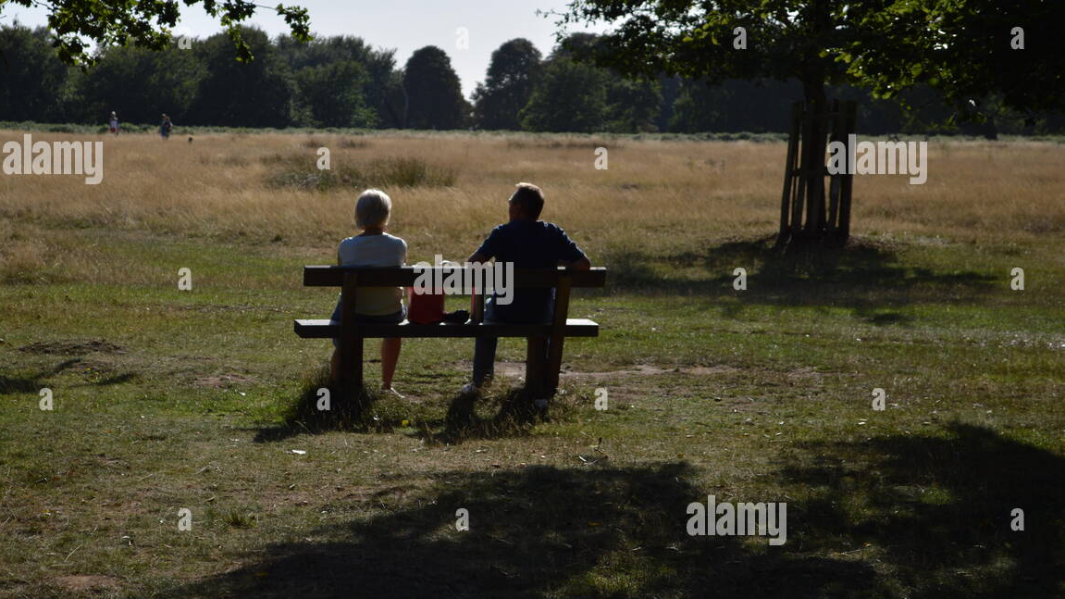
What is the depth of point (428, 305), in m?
9.41
